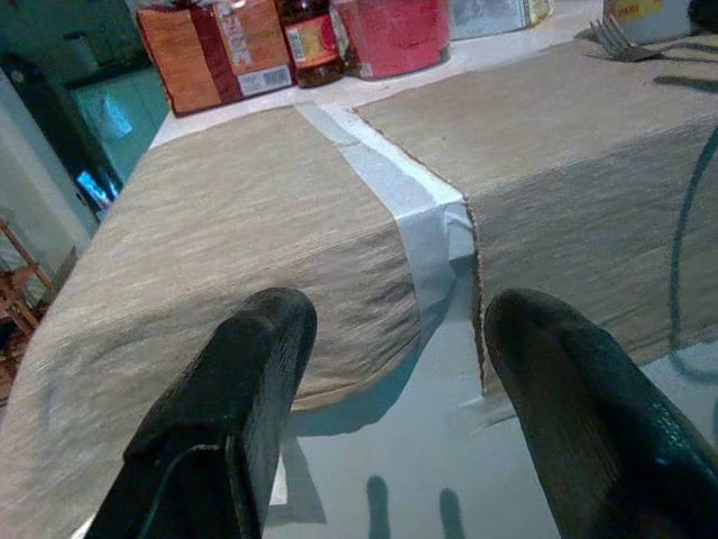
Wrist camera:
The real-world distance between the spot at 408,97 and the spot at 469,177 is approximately 19.2 centimetres.
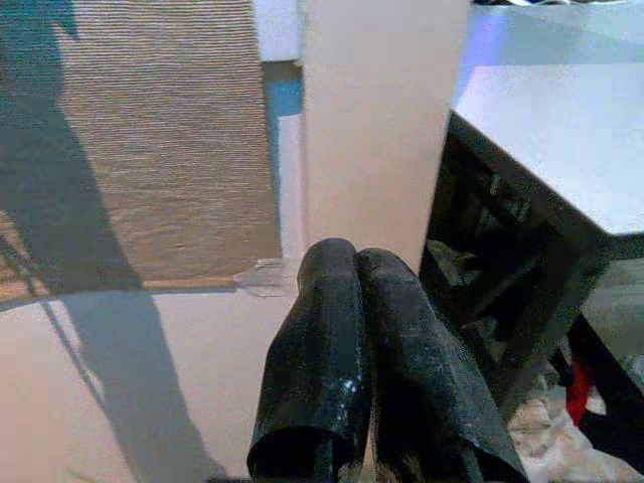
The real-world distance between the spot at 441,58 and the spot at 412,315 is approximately 21.7 centimetres.
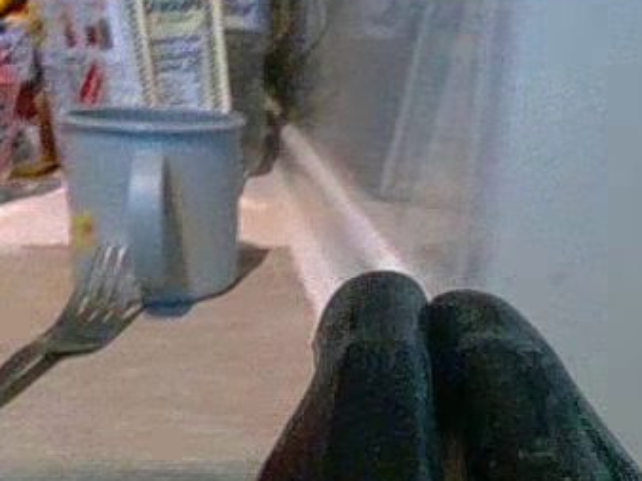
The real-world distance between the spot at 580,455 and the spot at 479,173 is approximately 16.1 centimetres.
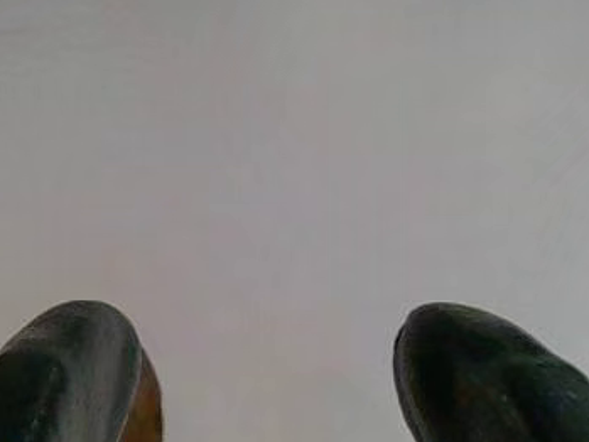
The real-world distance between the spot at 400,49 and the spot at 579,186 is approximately 14.3 centimetres.
